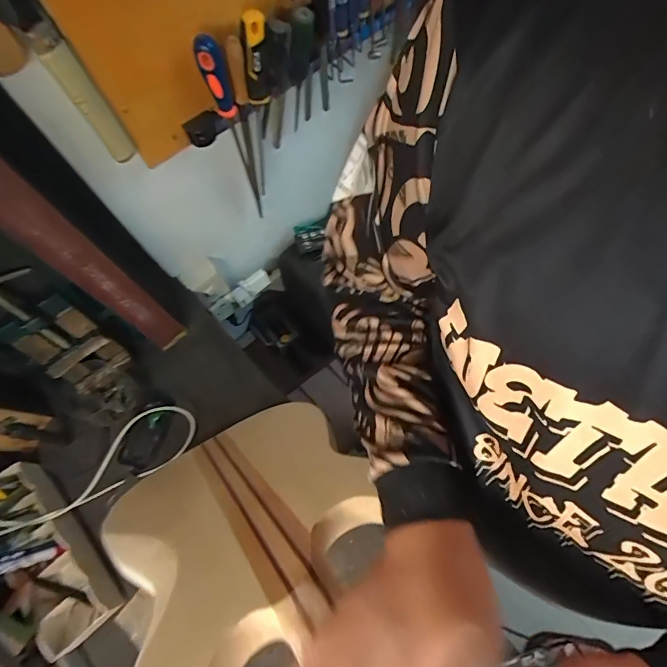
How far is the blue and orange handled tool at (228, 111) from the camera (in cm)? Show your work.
Edge pixels: (198, 34), (263, 216)
True size across the line of sight ~ 28.8 cm
Apparent size = sqrt((263 - 198)**2 + (216 - 34)**2) = 193 px
Focal length ~ 410 px
Depth = focal length * true size / apparent size = 410 * 28.8 / 193 = 61.2 cm
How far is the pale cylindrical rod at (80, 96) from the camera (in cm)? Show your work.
Edge pixels: (34, 27), (132, 157)
True size across the line of sight ~ 18.1 cm
Apparent size = sqrt((132 - 34)**2 + (157 - 27)**2) = 163 px
Depth = focal length * true size / apparent size = 410 * 18.1 / 163 = 45.5 cm
